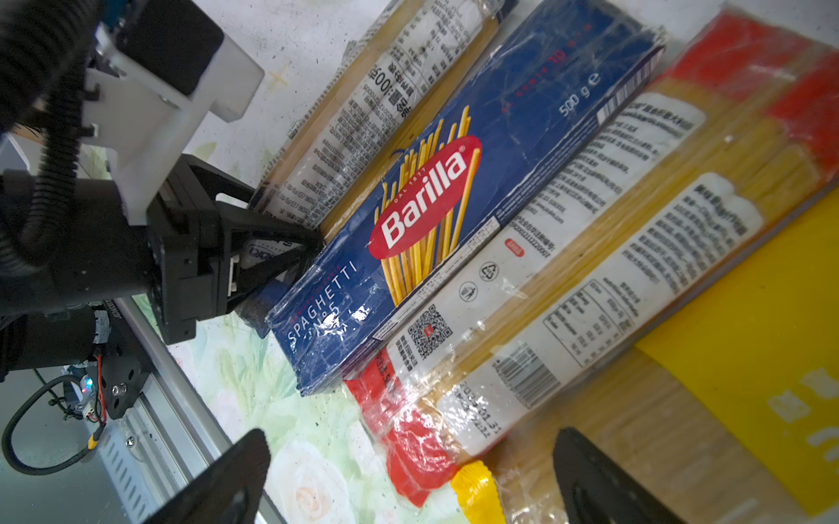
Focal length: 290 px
Question: Compute the lateral displacement of the yellow bag at [748, 339] from the center of the fingertips.
A. left 0.14 meters
B. right 0.14 meters
Answer: B.

Question: Tell me the sideways offset of the red-ended bag at [566, 254] relative to the end effector.
A. left 0.08 meters
B. right 0.08 meters
Answer: B.

Question: Horizontal and vertical move so the jaws point at the dark blue Barilla box at [453, 195]?
A. left 0.02 meters, up 0.05 meters
B. right 0.02 meters, down 0.05 meters
C. left 0.02 meters, down 0.05 meters
D. right 0.02 meters, up 0.05 meters
Answer: D.

Question: Would the gripper still be short of the dark blue Barilla box at [453, 195] after advancing 0.2 meters in the direction it points?
A. Yes
B. No
Answer: B.

Question: Estimate the distance from the camera to the red-ended bag at [566, 254].
A. 0.15 meters
B. 0.30 meters
C. 0.61 meters
Answer: A.

